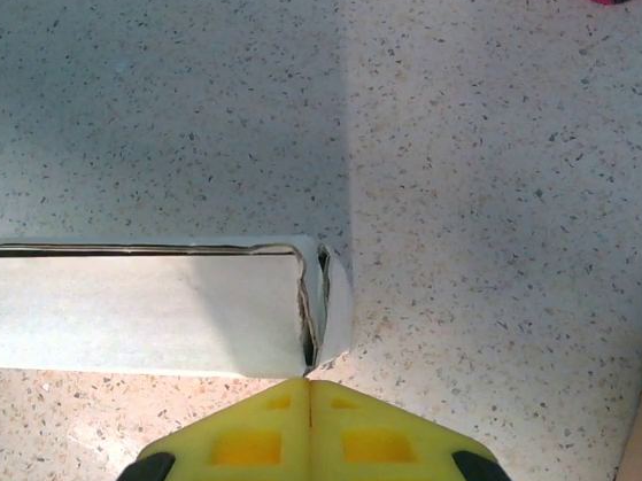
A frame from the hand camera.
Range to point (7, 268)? Close to 0.100 metres.
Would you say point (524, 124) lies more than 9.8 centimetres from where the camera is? Yes
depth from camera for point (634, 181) It's about 0.223 metres away.
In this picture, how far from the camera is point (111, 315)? The depth is 0.100 metres.
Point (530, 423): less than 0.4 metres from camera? Yes
